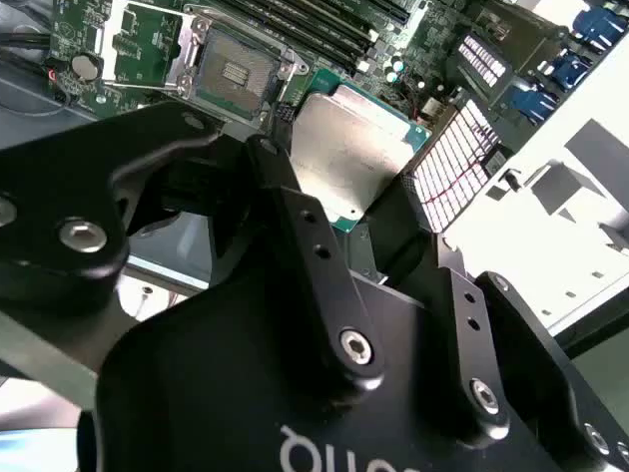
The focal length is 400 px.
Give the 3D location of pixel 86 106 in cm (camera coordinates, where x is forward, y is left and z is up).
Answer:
(34.3, 20.1, 11.5)

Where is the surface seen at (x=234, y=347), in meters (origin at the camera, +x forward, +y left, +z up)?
(0.064, 0.013, -0.018)

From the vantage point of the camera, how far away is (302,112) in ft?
0.480

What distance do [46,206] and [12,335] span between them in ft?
0.069

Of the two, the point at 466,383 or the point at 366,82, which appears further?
the point at 366,82

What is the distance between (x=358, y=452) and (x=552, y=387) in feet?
0.223

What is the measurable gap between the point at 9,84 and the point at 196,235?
20.7 centimetres

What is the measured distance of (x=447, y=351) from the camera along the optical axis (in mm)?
84

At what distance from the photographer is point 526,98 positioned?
0.212 metres

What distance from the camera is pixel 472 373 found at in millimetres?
77

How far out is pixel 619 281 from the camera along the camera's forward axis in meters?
0.466

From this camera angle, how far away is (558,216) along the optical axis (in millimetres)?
413

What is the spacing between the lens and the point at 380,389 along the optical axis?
71mm

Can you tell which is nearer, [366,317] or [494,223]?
[366,317]

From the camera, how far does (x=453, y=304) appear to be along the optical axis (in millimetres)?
95

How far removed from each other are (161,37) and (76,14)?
6.5cm

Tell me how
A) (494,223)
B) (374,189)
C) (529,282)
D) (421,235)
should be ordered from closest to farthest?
(421,235) → (374,189) → (494,223) → (529,282)

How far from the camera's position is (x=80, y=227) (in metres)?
0.064

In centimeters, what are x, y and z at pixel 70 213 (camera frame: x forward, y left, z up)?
(6.5, 4.1, 0.4)

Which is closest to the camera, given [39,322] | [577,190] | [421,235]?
[39,322]

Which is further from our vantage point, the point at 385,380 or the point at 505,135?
the point at 505,135

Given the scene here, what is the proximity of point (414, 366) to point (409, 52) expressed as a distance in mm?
287

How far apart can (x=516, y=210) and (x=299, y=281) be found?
1.320 feet
